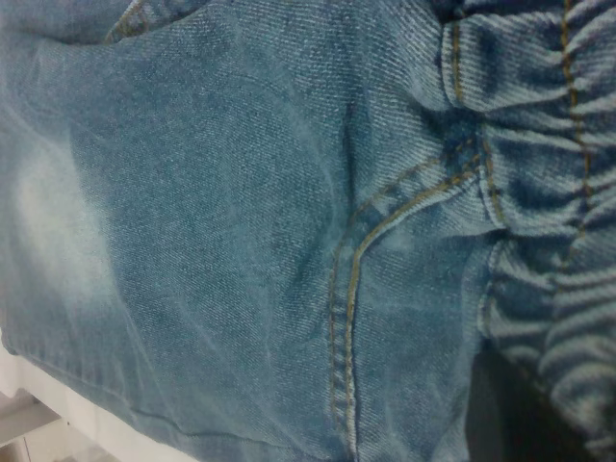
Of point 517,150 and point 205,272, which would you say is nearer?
point 517,150

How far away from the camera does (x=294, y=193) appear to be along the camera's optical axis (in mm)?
177

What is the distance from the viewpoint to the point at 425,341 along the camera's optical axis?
0.488 feet

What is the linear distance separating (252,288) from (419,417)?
75 millimetres

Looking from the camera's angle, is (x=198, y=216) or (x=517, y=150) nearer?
(x=517, y=150)

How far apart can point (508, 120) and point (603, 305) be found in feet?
0.13

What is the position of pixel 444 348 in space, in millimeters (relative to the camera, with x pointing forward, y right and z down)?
(143, 34, 28)

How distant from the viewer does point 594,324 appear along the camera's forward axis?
108 mm

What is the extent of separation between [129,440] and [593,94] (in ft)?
1.01

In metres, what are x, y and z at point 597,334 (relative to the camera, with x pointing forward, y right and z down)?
(0.107, 0.054, 0.018)

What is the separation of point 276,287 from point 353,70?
0.08 meters

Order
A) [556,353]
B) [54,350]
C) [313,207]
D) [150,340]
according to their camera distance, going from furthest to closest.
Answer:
[54,350]
[150,340]
[313,207]
[556,353]

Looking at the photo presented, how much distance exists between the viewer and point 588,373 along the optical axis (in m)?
0.11

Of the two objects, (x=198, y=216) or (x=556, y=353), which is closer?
(x=556, y=353)

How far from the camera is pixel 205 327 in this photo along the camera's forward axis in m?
0.23

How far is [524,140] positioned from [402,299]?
0.173ft

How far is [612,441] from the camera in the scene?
10.3cm

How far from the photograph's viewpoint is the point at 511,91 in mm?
114

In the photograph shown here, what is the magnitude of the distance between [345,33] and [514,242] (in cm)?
6.3

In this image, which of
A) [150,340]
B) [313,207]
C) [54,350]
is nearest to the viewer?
[313,207]

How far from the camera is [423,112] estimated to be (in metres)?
0.13

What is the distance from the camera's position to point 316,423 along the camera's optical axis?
0.19 metres

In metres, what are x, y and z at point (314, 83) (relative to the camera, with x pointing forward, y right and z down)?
(0.152, 0.003, -0.040)
